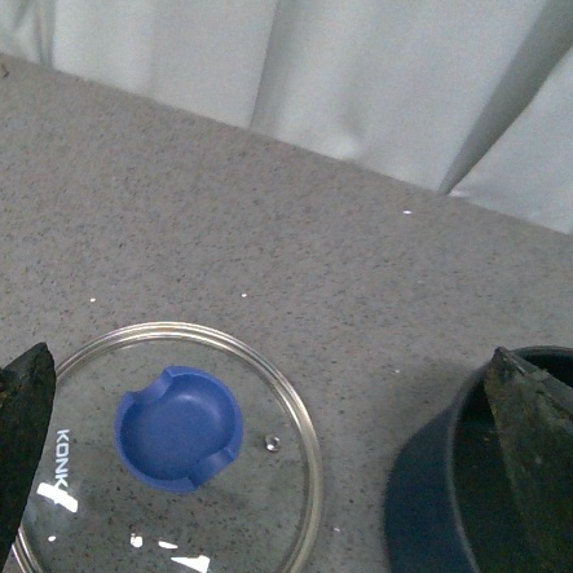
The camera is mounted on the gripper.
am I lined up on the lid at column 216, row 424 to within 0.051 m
no
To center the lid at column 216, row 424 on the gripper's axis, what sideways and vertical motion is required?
left: 0.009 m, down: 0.120 m
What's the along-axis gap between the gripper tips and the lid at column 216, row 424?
about 0.102 m
